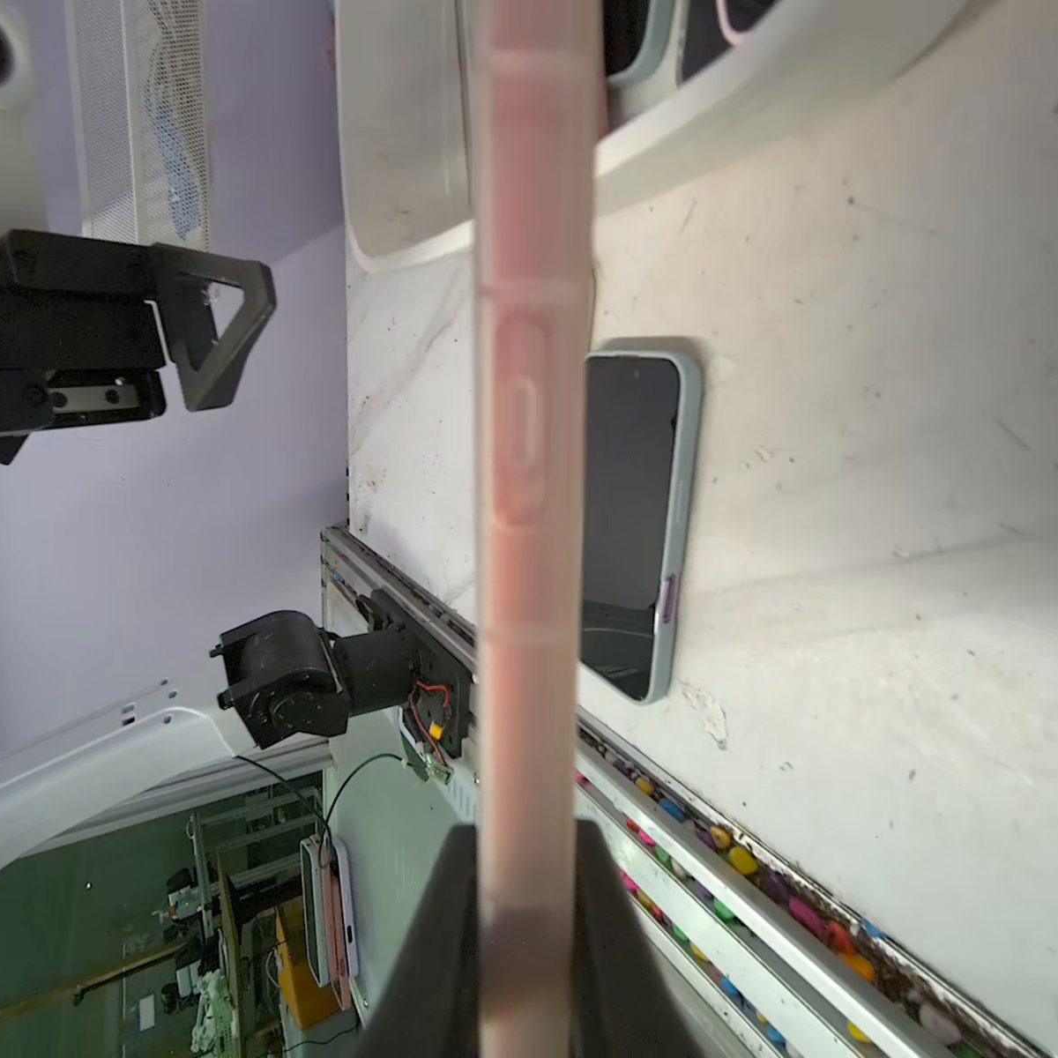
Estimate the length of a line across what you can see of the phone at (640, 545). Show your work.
True size ~ 14.8 cm
Opposite edges: (637, 701), (644, 352)
Apparent size = sqrt((644 - 637)**2 + (701 - 352)**2) = 349 px
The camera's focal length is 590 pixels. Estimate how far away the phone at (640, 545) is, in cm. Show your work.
Depth = focal length * true size / apparent size = 590 * 14.8 / 349 = 25.0 cm
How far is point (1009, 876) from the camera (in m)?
0.17
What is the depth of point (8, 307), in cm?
22.2
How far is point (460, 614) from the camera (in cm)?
45.5
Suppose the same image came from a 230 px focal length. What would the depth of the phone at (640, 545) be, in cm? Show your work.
Depth = focal length * true size / apparent size = 230 * 14.8 / 349 = 9.8 cm
